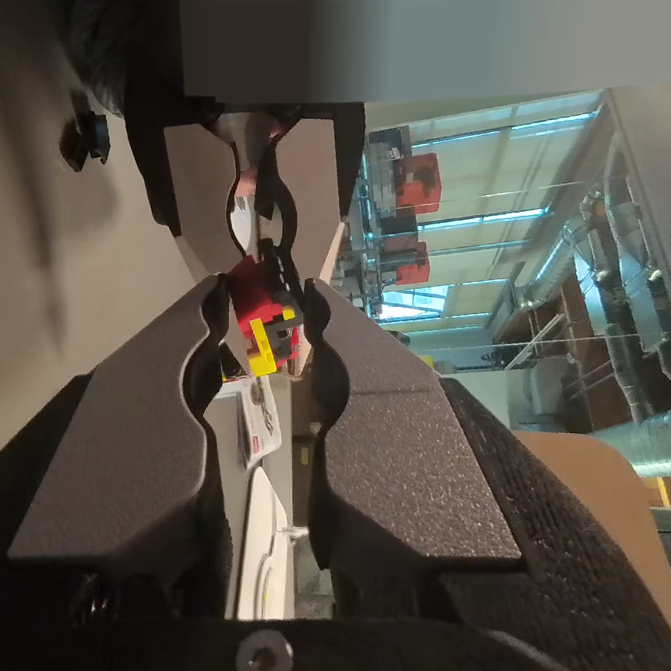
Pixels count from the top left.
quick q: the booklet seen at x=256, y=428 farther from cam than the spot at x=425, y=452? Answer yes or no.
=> Yes
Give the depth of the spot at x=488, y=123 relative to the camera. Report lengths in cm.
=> 448.5 cm
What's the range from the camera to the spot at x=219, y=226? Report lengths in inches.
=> 7.0 in
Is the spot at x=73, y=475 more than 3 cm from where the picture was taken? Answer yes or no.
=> Yes
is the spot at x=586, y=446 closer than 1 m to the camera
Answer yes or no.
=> Yes
